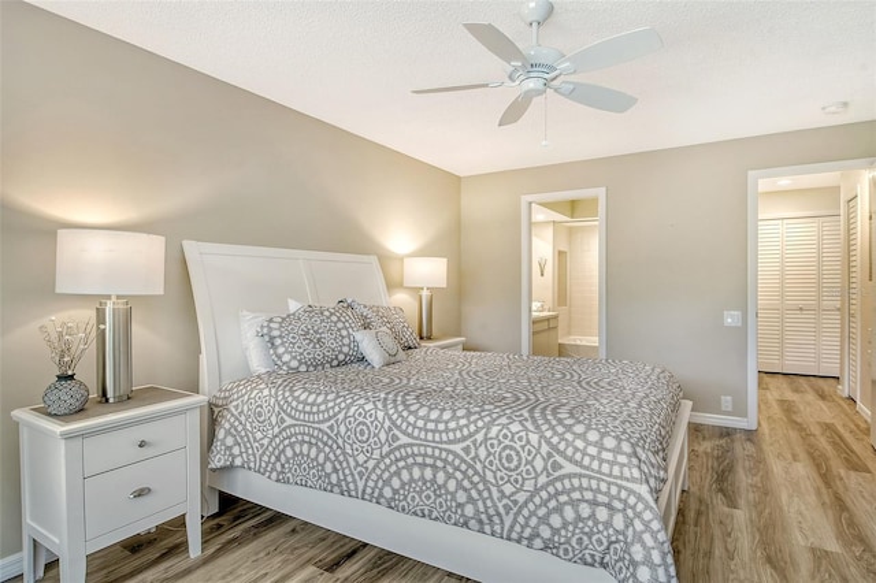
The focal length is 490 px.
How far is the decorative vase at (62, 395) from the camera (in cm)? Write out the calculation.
Endpoints: (42, 395), (89, 395)
True size ≈ 18.6 cm
Apparent size = 89 − 42 = 47 px
Depth = focal length × true size / apparent size = 490 × 18.6 / 47 = 193.9 cm
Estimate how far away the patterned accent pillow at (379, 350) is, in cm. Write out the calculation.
Endpoints: (364, 329), (387, 365)
True size ≈ 25.4 cm
Apparent size = √((387 − 364)² + (365 − 329)²) = 43 px
Depth = focal length × true size / apparent size = 490 × 25.4 / 43 = 289.4 cm
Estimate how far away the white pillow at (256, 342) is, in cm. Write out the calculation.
Endpoints: (255, 312), (257, 374)
True size ≈ 34.4 cm
Apparent size = √((257 − 255)² + (374 − 312)²) = 62 px
Depth = focal length × true size / apparent size = 490 × 34.4 / 62 = 271.9 cm
